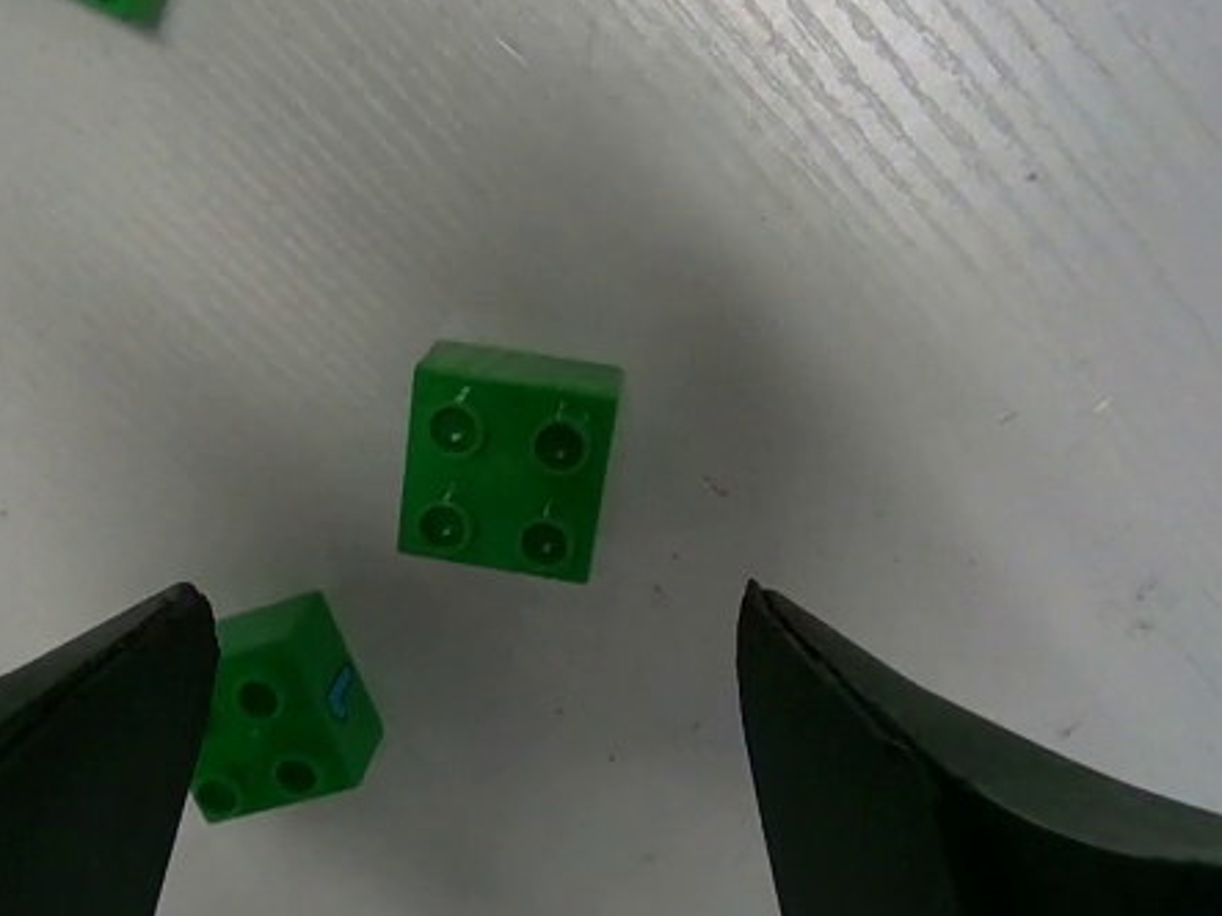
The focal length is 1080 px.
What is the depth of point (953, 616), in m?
0.187
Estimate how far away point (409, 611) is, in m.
0.200
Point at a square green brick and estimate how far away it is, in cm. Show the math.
Location: (293, 729)
Edges: (249, 614), (298, 801)
Size in the image = √((298 − 249)² + (801 − 614)²) = 193 px
Actual size ≈ 3.4 cm
Depth = focal length × actual size ÷ size in the image = 1080 × 3.4 ÷ 193 = 19.0 cm
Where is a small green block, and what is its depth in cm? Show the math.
Location: (508, 426)
Edges: (488, 568), (522, 355)
Size in the image = √((522 − 488)² + (568 − 355)²) = 216 px
Actual size ≈ 3.4 cm
Depth = focal length × actual size ÷ size in the image = 1080 × 3.4 ÷ 216 = 17.0 cm
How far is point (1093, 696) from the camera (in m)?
0.190
